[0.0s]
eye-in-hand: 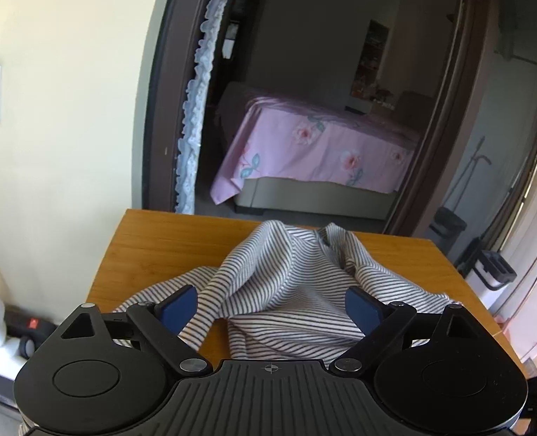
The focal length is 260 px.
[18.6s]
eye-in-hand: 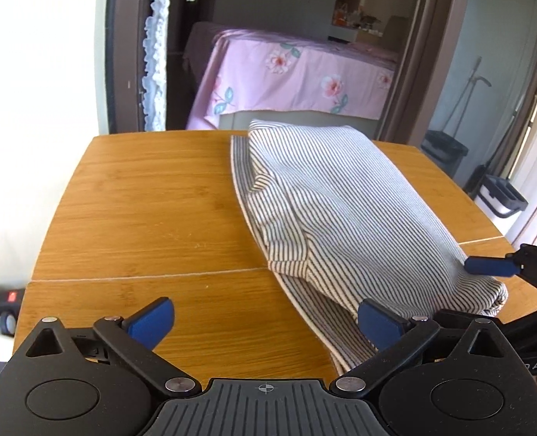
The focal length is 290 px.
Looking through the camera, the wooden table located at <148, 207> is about 0.3 meters away.
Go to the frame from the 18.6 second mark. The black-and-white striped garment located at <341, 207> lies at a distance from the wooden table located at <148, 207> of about 0.2 meters.
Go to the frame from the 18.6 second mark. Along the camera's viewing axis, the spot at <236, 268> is 0.2 meters out.
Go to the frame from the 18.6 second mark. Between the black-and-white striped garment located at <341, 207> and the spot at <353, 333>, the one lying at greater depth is the black-and-white striped garment located at <341, 207>.
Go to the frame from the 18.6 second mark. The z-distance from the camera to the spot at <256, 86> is 1.2 meters.
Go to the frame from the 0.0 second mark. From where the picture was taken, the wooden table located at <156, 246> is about 0.3 meters away.
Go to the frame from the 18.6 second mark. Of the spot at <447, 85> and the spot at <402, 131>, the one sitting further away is the spot at <447, 85>.
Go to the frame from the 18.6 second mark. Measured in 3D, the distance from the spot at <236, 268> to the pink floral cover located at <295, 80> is 1.2 meters.
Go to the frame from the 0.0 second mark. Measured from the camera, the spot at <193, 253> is 0.3 meters away.
